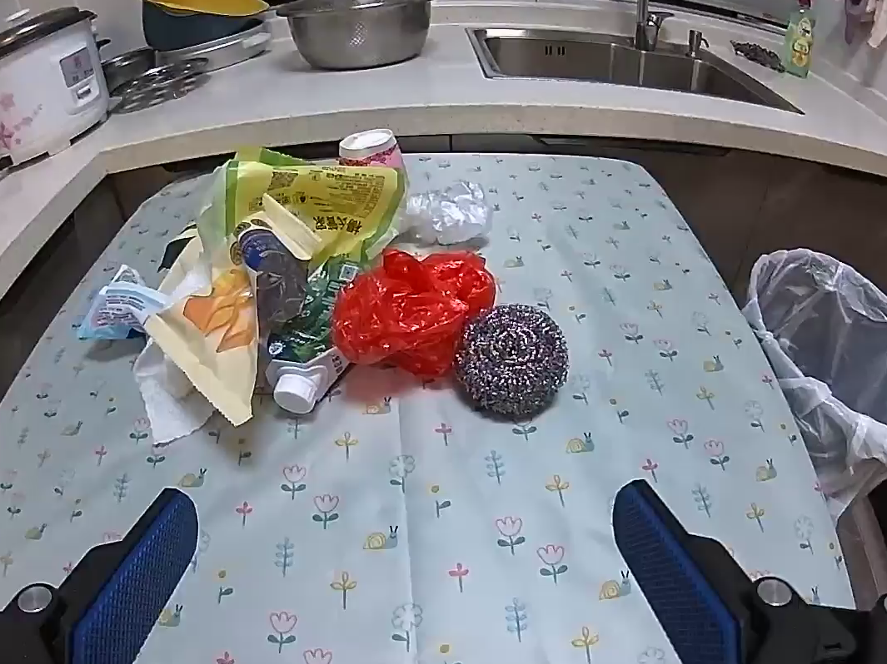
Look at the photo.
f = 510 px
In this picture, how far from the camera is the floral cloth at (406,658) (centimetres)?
22.5 centimetres

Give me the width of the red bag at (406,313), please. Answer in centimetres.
8.0 centimetres

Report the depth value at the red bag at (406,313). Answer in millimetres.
313 millimetres

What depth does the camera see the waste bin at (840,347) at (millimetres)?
432 millimetres

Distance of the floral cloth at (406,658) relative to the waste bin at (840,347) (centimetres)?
56.8 centimetres

